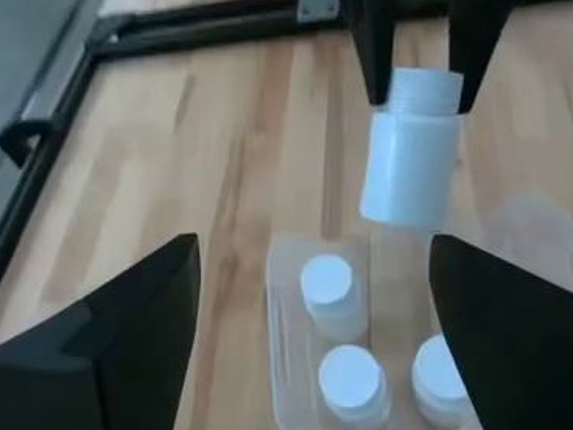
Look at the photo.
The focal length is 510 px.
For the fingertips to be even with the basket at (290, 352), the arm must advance 221 mm.
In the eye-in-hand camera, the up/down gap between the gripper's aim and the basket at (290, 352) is 211 mm down.
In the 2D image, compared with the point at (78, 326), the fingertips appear higher.
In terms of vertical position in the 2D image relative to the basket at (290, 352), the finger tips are further up.
